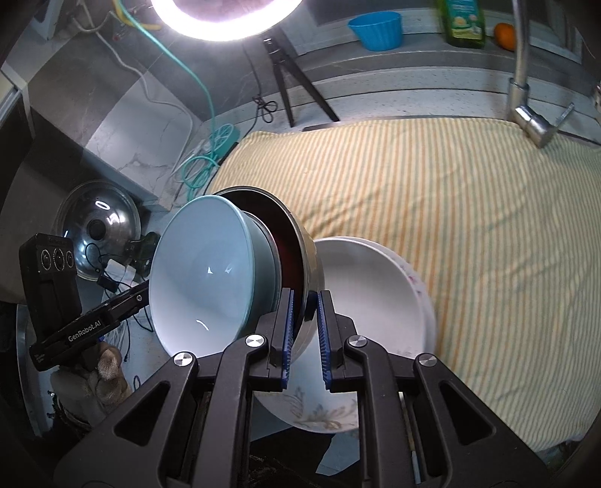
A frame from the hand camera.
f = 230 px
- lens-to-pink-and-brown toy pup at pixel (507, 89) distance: Not in view
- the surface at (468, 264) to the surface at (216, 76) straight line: 0.642 m
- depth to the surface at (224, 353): 0.069 m
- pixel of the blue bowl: (203, 271)
